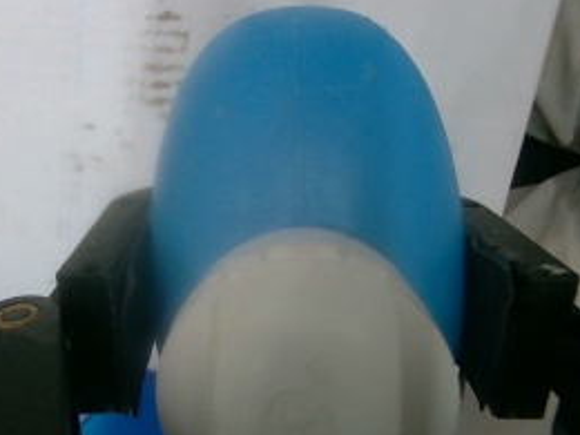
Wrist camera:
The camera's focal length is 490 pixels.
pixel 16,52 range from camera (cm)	33
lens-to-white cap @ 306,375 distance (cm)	6
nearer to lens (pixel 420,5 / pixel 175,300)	pixel 175,300
